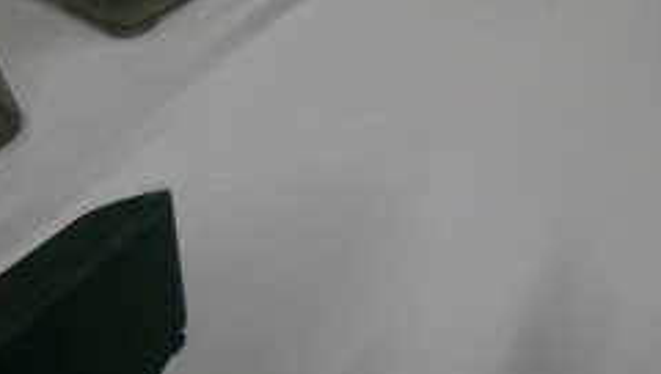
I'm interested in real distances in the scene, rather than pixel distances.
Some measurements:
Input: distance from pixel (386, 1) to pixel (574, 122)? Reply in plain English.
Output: Straight line: 9.1 centimeters.
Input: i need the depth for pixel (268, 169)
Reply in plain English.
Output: It's roughly 18.2 centimeters from the lens.
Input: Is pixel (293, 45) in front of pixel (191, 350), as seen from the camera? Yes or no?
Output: no
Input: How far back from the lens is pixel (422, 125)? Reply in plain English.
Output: That's 19.5 centimeters.
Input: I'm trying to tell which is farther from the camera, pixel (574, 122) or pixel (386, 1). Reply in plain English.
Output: I think pixel (386, 1).
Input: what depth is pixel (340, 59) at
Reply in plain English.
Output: Around 21.5 centimeters.
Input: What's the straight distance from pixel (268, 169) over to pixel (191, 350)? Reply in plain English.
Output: Around 5.8 centimeters, point to point.
